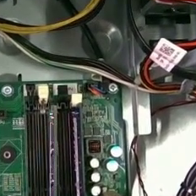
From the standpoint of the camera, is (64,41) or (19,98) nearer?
(19,98)

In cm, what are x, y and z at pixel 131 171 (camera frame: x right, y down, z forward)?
(2.3, 5.3, 24.7)

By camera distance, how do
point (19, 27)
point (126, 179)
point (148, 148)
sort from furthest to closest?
point (148, 148)
point (126, 179)
point (19, 27)

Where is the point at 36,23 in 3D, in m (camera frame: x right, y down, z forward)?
(-0.044, -0.055, 0.242)

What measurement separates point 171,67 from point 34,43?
104 millimetres

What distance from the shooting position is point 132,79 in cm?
22.9

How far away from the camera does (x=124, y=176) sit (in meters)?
0.23

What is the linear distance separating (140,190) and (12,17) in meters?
0.16

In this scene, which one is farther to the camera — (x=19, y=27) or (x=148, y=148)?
(x=148, y=148)

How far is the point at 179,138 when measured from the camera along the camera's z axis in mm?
263

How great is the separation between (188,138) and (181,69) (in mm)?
99

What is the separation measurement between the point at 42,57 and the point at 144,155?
10.3 cm

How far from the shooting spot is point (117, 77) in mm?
229

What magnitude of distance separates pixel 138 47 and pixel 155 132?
6.3 cm

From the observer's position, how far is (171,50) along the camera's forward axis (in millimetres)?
166

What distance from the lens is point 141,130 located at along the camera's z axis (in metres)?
0.24

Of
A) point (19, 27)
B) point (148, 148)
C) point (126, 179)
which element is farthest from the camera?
point (148, 148)

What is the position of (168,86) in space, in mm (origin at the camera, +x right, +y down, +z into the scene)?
(44, -7, 223)

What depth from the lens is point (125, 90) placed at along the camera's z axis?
0.25 meters

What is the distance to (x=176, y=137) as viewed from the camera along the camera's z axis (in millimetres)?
262

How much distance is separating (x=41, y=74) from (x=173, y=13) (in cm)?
10.6

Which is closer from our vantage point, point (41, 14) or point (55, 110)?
point (55, 110)

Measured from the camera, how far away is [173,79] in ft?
0.77
